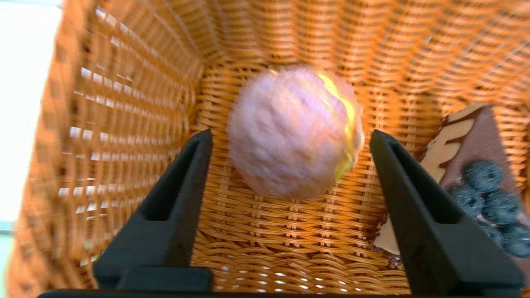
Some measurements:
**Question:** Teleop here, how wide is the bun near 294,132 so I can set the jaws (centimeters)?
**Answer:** 7.2 centimeters

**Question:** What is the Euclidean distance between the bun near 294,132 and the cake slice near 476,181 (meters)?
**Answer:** 0.094 meters

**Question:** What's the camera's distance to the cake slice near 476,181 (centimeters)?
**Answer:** 13.2 centimeters

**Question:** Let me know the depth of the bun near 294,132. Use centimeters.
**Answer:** 12.5 centimeters

